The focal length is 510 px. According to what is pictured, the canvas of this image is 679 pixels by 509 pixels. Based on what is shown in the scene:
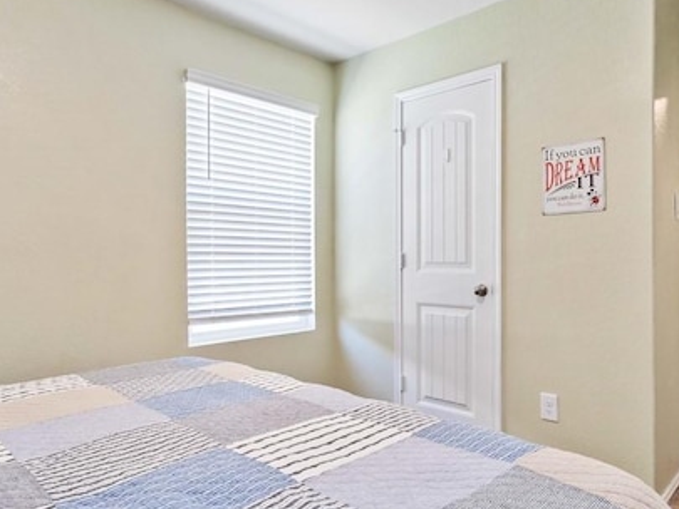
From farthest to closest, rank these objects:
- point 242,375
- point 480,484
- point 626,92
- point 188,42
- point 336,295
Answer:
1. point 336,295
2. point 188,42
3. point 626,92
4. point 242,375
5. point 480,484

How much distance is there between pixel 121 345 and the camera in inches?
94.9

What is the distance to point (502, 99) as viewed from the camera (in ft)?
8.39

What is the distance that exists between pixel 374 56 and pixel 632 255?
76.1 inches

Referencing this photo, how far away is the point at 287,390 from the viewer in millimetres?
1504

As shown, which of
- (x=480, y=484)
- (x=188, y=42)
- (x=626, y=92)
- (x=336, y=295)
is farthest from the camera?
(x=336, y=295)

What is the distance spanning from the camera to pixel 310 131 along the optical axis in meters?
3.28

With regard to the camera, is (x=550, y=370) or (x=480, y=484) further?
(x=550, y=370)

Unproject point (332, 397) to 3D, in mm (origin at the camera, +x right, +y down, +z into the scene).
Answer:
(-16, 406, 1414)

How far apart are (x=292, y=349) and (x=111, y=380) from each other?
148cm

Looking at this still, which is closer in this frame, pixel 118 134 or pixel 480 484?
pixel 480 484

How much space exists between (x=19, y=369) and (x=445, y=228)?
209 centimetres

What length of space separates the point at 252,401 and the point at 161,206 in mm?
1463

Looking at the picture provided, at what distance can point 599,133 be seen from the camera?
2210 mm

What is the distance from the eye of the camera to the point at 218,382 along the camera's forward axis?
5.40 ft

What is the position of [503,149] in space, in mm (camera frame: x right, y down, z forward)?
(840, -529, 2553)

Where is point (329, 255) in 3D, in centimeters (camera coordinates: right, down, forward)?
(-6, 1, 335)

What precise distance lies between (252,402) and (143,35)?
1954 millimetres

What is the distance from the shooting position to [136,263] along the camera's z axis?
248cm

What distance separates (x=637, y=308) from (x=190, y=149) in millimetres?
2264

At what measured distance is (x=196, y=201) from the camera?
2.72m

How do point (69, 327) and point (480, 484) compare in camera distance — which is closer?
point (480, 484)

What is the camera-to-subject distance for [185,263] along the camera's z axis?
2.65 metres
